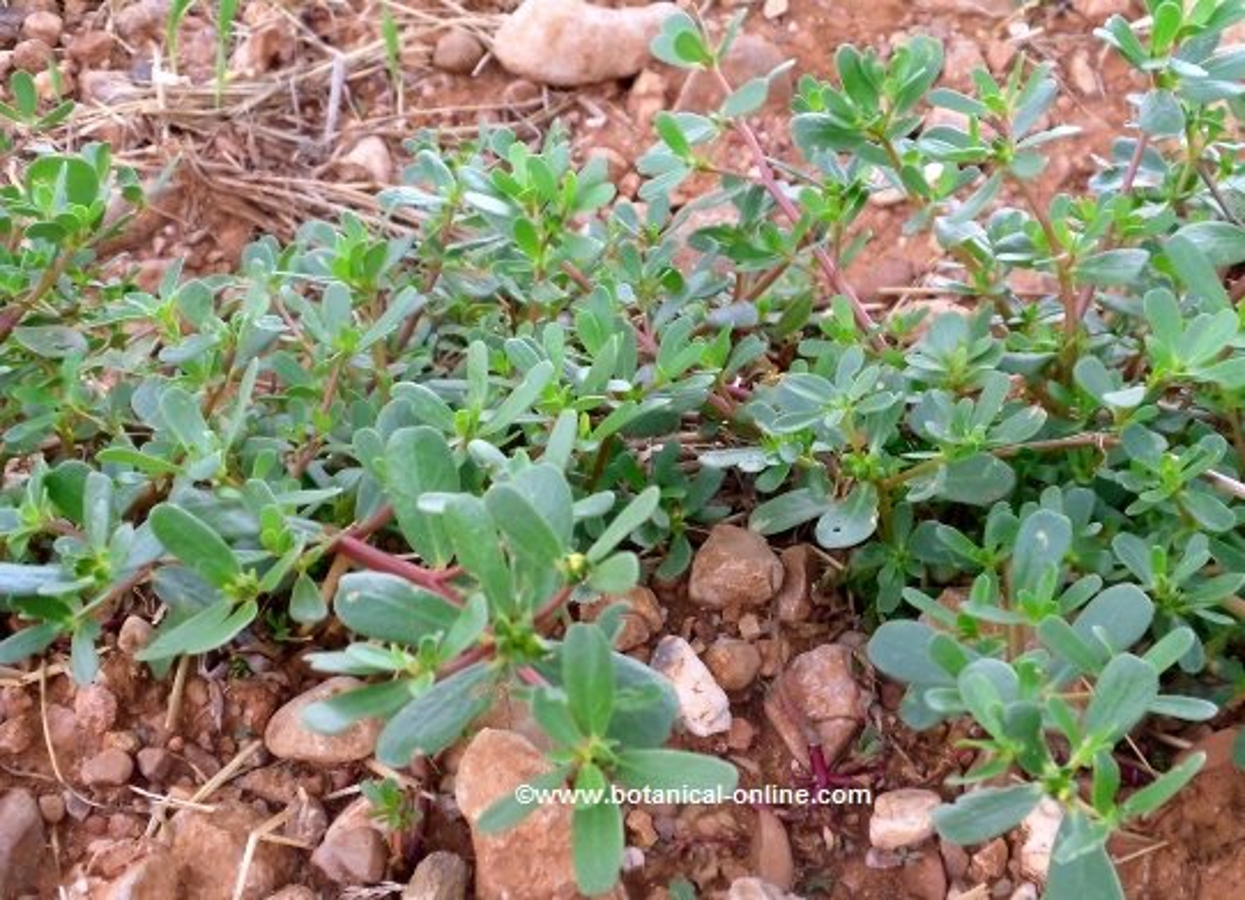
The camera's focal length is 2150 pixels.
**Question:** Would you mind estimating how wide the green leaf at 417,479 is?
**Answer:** 0.4 inches

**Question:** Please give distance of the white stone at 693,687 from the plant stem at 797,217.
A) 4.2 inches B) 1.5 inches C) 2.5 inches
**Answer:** A

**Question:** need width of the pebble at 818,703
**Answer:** 0.7 inches

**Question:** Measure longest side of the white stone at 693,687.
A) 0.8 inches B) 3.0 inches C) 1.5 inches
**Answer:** A

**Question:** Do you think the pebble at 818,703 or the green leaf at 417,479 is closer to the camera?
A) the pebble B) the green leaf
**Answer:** B

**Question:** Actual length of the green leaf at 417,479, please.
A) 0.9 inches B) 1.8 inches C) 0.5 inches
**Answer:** A

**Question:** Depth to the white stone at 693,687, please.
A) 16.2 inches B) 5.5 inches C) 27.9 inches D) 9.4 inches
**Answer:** A

